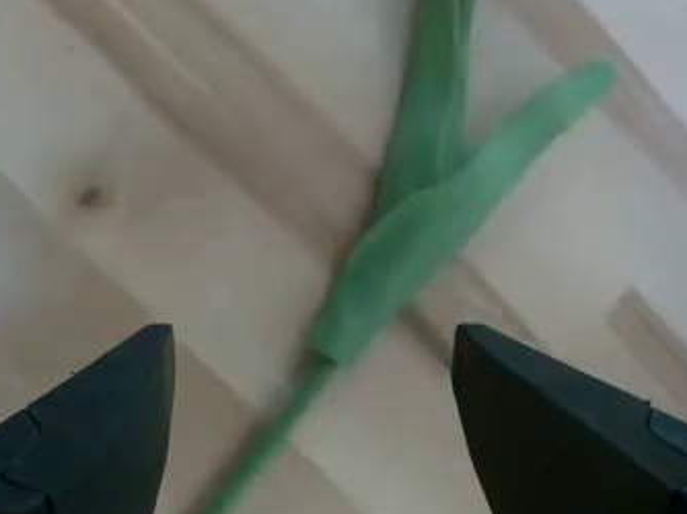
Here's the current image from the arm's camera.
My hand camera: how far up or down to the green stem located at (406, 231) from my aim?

up: 0.4 centimetres

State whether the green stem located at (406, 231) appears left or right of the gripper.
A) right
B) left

A)

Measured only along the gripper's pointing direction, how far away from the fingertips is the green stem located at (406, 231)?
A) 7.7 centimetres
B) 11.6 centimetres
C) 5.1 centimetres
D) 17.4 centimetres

C)

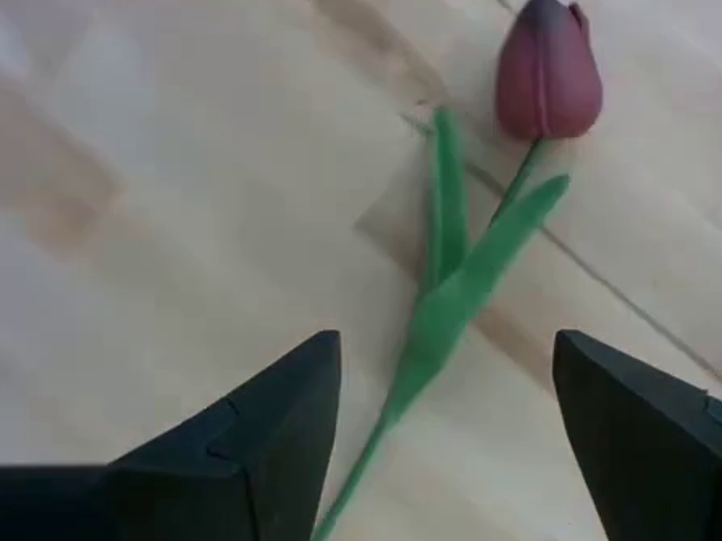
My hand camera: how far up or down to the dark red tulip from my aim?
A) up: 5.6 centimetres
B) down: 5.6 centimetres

A)

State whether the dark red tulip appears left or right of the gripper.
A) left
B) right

B)

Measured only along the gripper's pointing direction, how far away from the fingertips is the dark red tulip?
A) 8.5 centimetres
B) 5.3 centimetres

A)

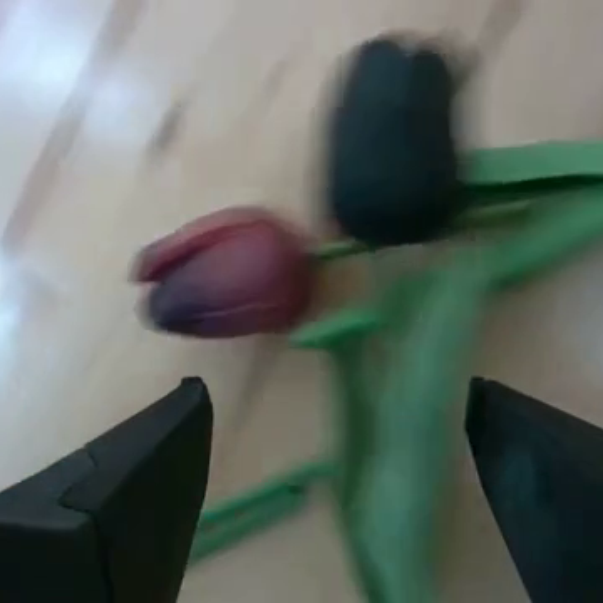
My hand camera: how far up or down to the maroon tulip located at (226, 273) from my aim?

up: 1.9 centimetres

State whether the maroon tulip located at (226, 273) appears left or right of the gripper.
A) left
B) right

A)

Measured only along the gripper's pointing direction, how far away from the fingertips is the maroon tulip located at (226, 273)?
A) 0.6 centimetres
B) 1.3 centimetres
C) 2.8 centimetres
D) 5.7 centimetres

C)

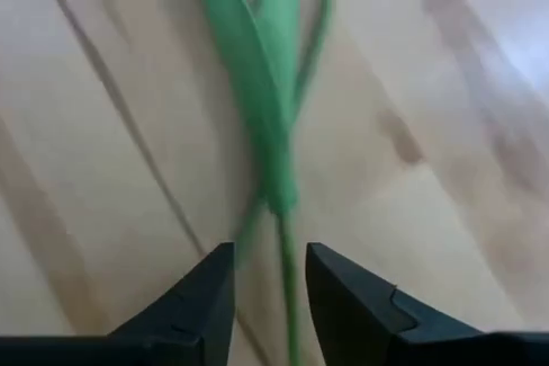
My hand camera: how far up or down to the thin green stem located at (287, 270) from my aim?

down: 0.7 centimetres

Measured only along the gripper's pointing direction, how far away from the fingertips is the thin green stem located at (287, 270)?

0.7 centimetres

